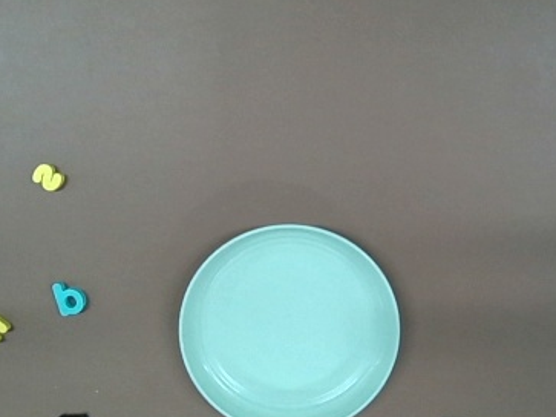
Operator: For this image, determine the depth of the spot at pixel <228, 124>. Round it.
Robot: ~53 cm.
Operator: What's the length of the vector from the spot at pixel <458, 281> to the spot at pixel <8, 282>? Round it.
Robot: ~42 cm.
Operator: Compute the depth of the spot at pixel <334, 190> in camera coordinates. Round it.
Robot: ~54 cm.
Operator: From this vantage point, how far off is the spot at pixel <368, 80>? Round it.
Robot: ~52 cm.
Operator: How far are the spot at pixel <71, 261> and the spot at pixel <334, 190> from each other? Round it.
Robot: ~25 cm.
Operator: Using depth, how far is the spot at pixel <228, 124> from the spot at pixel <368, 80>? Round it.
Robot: ~13 cm.
